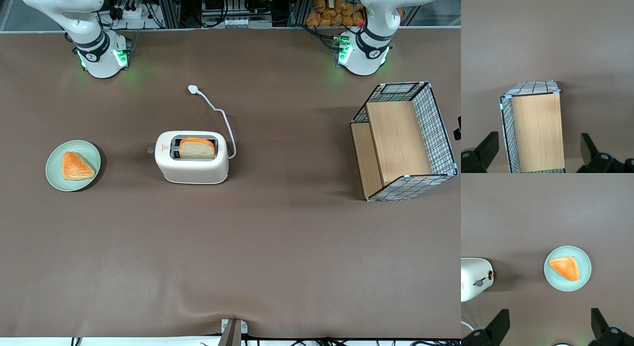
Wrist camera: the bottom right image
In the pointing direction, the distance still to close between the jaws and the toaster at (465, 279) is 11.8 in.
In this image, the toaster at (465, 279) sits on the gripper's left.
